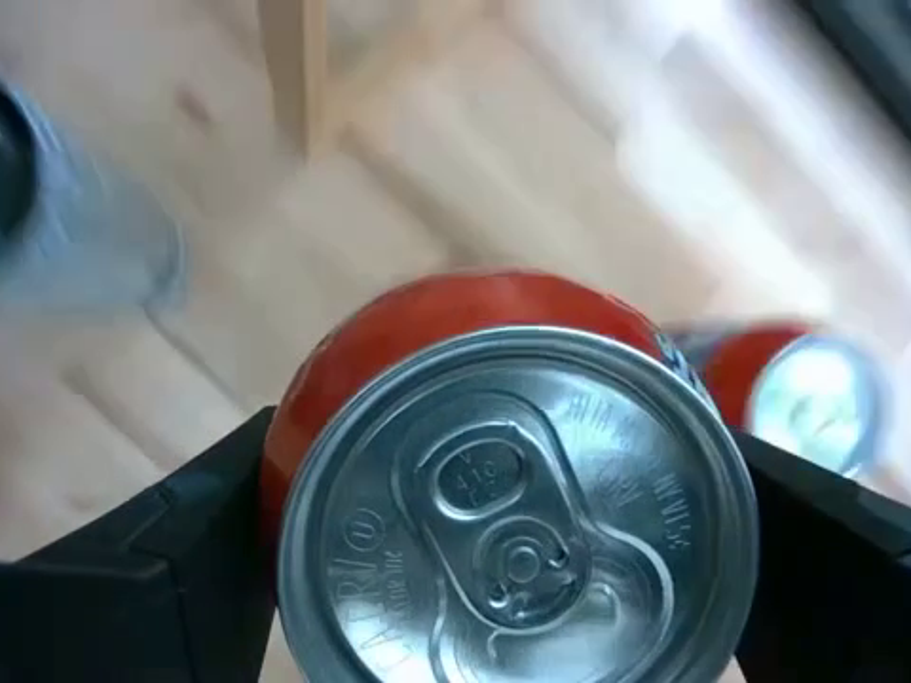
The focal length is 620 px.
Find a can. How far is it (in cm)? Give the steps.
Pixel: (517, 532)
Opposite edges: (264, 478), (746, 475)
Span in the image = √((746 − 264)² + (478 − 475)²) = 482 px
Real span ≈ 5.8 cm
Distance from the camera = focal length × real span / span in the image = 620 × 5.8 / 482 = 7.5 cm
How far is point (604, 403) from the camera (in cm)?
6.9
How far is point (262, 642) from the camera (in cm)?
8.4
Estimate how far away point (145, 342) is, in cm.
28.0
